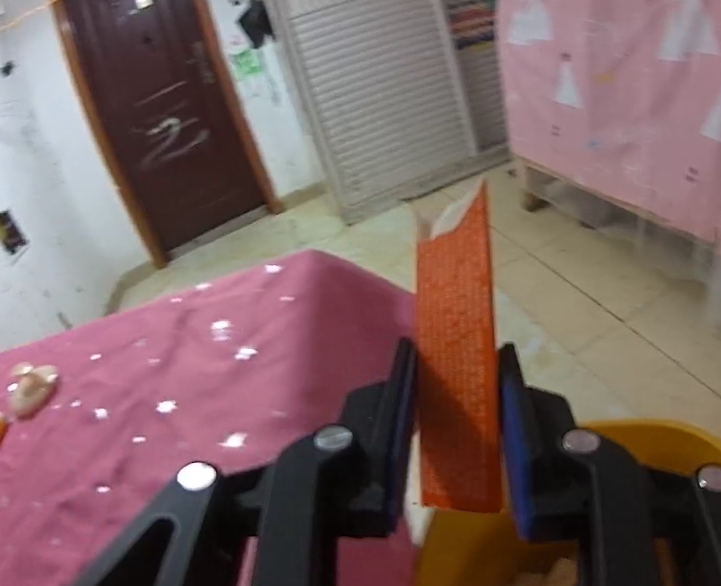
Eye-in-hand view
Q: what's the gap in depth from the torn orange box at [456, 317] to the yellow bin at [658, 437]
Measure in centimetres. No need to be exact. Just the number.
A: 13
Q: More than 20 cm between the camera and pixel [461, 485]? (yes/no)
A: no
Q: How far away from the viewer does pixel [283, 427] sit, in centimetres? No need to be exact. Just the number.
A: 22
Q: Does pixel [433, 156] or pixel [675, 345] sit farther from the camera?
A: pixel [433, 156]
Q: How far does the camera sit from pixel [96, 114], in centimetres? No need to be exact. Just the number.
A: 213
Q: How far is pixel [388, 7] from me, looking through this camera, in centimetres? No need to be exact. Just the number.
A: 171
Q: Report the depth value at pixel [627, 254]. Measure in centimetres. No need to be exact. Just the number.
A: 130
